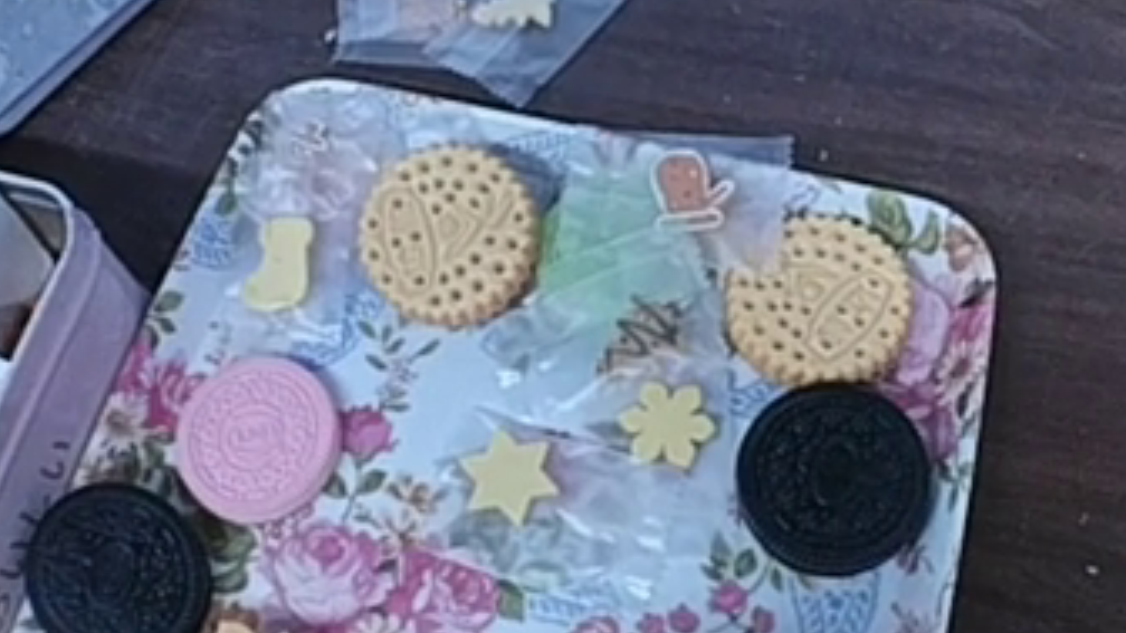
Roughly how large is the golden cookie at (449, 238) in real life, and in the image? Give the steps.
Actual size ≈ 4.6 cm
Edge pixels: (449, 149), (449, 326)
Apparent size = 326 − 149 = 177 px
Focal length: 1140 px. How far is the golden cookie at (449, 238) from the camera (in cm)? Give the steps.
Distance from the camera = focal length × actual size / apparent size = 1140 × 4.6 / 177 = 29.6 cm
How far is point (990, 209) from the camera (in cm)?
31.3
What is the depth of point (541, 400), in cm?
27.8
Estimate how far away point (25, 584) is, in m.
0.227
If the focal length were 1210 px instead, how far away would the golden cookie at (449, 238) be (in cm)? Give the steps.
Distance from the camera = focal length × actual size / apparent size = 1210 × 4.6 / 177 = 31.4 cm
